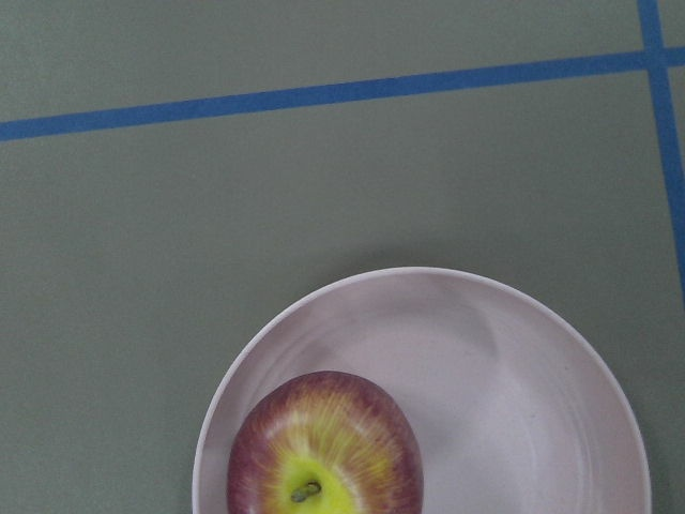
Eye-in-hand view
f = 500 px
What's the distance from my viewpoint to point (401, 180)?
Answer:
roughly 25.1 cm
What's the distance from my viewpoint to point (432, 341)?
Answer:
roughly 23.9 cm
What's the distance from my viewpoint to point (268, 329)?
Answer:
roughly 22.2 cm
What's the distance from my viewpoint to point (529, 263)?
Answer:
roughly 24.6 cm
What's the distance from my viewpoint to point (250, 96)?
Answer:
roughly 25.5 cm
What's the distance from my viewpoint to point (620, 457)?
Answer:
roughly 22.1 cm
